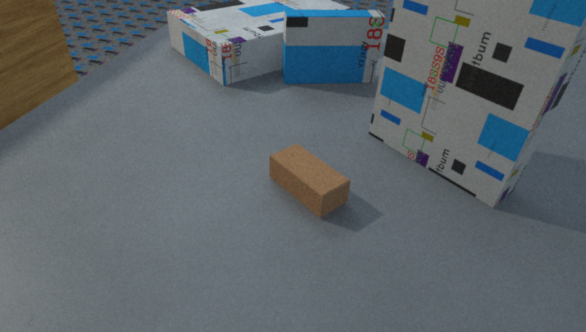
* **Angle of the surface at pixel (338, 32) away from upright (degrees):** 0
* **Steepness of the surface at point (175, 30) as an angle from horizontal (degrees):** 90
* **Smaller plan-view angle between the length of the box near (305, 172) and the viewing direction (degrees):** 42
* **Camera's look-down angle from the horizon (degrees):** 38
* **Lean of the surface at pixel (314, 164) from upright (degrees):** 90
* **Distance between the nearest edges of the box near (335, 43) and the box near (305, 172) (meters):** 0.131
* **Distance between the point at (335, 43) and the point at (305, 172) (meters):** 0.175
